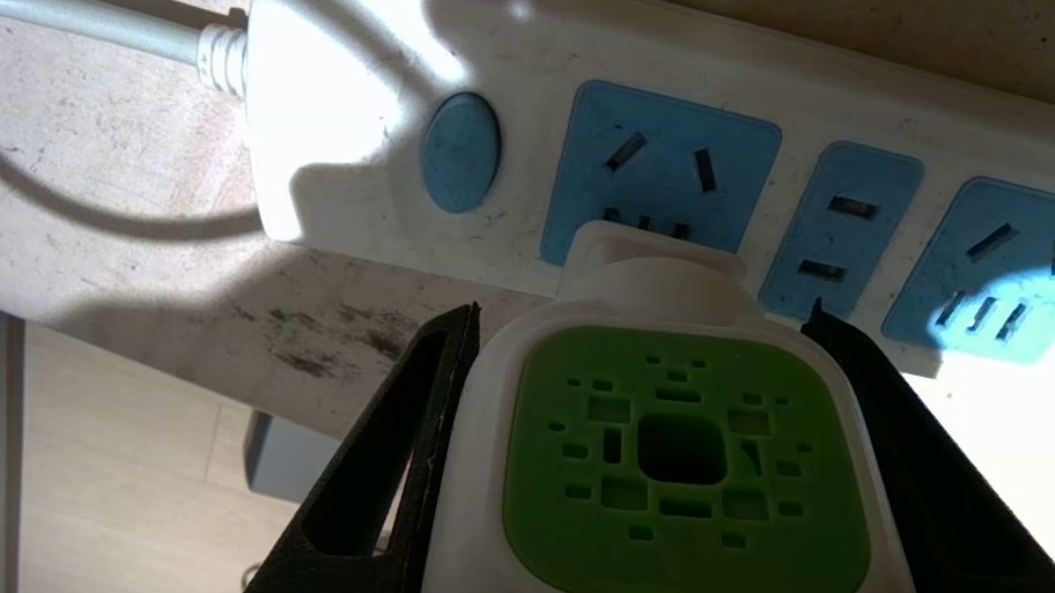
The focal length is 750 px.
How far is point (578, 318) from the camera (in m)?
0.102
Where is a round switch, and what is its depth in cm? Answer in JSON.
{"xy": [458, 153], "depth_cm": 12.7}
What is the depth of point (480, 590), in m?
0.076
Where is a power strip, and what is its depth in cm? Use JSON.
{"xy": [528, 61], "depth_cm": 11.9}
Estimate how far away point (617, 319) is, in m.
0.102
